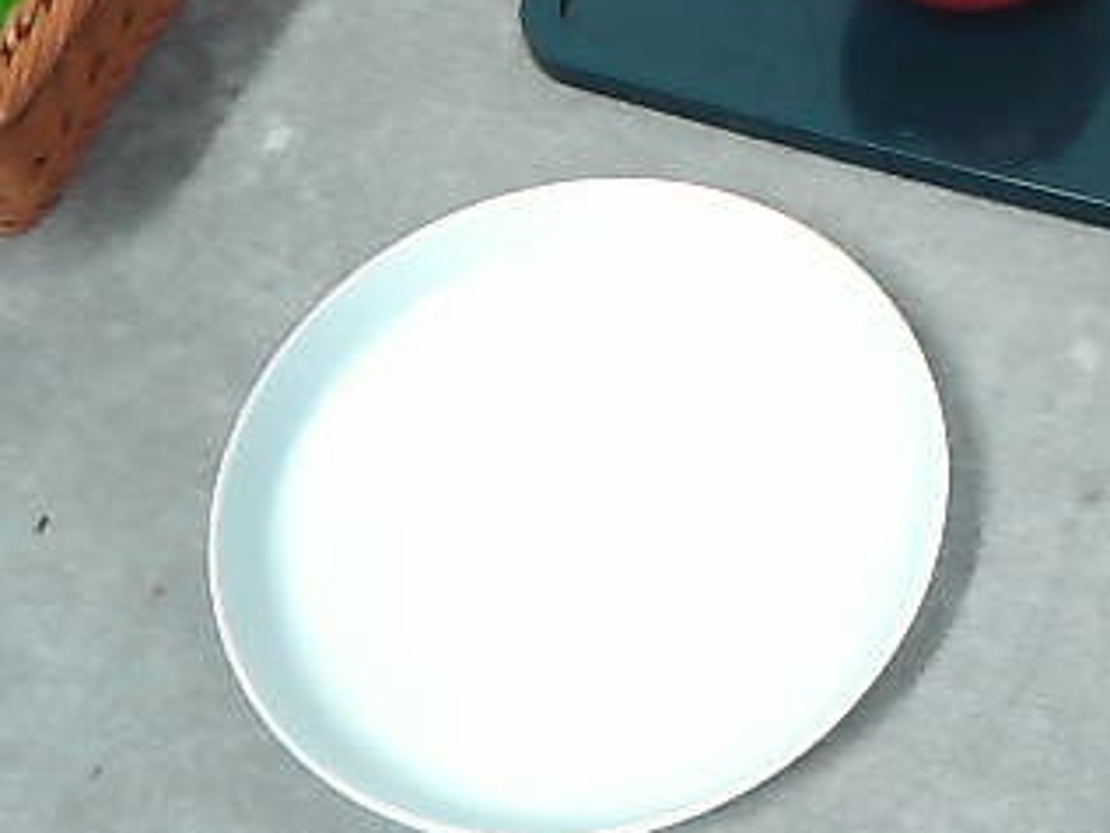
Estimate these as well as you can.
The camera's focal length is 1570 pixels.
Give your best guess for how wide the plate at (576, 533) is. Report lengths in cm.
19 cm

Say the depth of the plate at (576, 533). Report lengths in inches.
16 in

